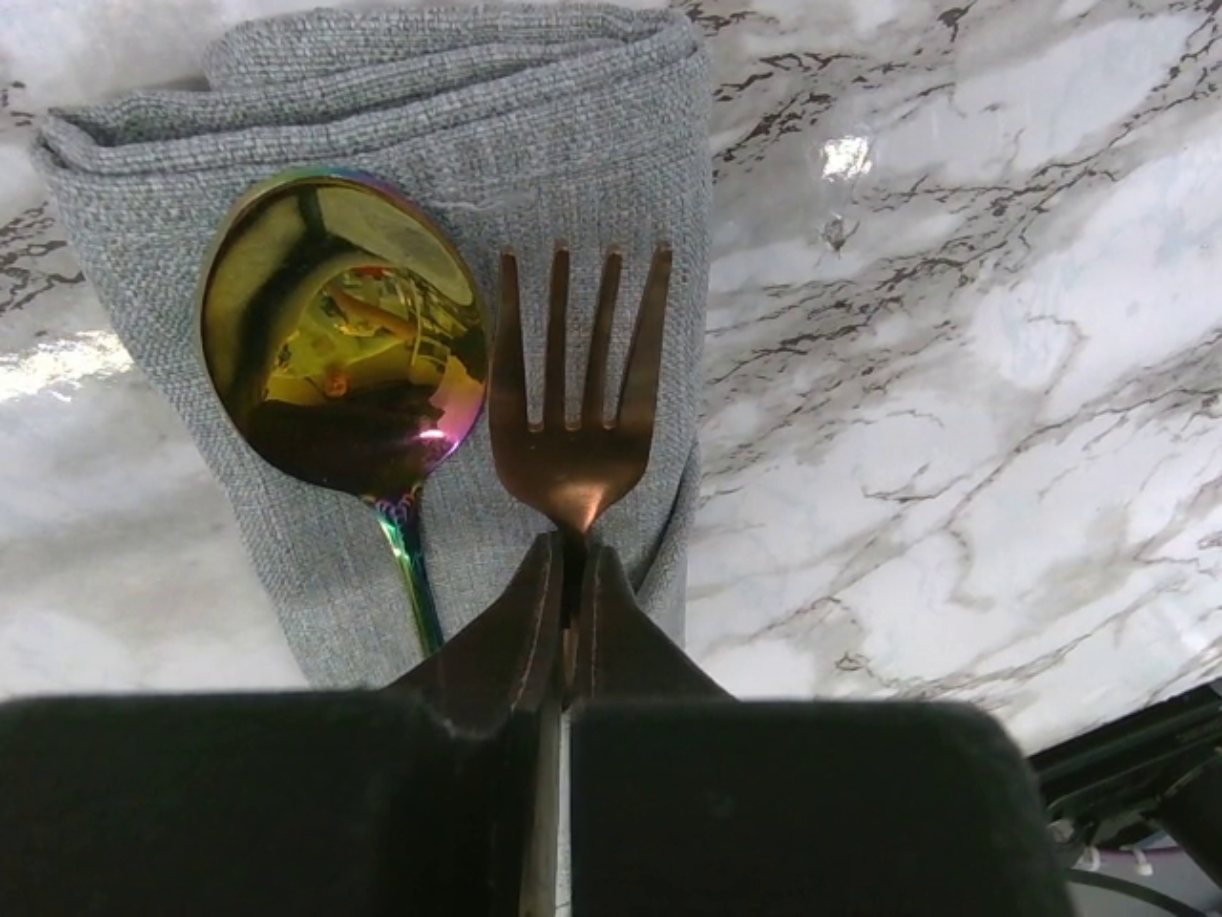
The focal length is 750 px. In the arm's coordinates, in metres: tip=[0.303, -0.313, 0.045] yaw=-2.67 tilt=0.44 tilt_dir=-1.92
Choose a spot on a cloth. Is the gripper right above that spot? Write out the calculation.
Cloth: at (537, 125)
Going straight down, the gripper lands at: (549, 487)
Error right in the picture: about -0.003 m
Error up in the picture: about 0.079 m
Picture right, in the arm's axes = (cos(yaw), sin(yaw)) = (cos(-2.67), sin(-2.67)) = (-0.891, -0.454)
Picture up, in the arm's axes = (-sin(yaw), cos(yaw)) = (0.454, -0.891)
Move = error right * picture right + error up * picture up = -0.003 * (-0.891, -0.454) + 0.079 * (0.454, -0.891) = (0.039, -0.069) m
Target = tip + move = (0.303, -0.313) + (0.039, -0.069) = (0.342, -0.382) m
Length of the move = sqrt(0.039^2 + (-0.069)^2) = 0.079 m
Lined up (within 0.02 m)? 0.079 >= 0.02, so no
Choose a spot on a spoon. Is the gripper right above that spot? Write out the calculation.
Spoon: at (340, 314)
Going straight down, the gripper lands at: (549, 487)
Error right in the picture: about -0.036 m
Error up in the picture: about 0.057 m
Picture right, in the arm's axes = (cos(yaw), sin(yaw)) = (cos(-2.67), sin(-2.67)) = (-0.891, -0.454)
Picture up, in the arm's axes = (-sin(yaw), cos(yaw)) = (0.454, -0.891)
Move = error right * picture right + error up * picture up = -0.036 * (-0.891, -0.454) + 0.057 * (0.454, -0.891) = (0.058, -0.034) m
Target = tip + move = (0.303, -0.313) + (0.058, -0.034) = (0.361, -0.347) m
Length of the move = sqrt(0.058^2 + (-0.034)^2) = 0.067 m
Lined up (within 0.02 m)? 0.067 >= 0.02, so no
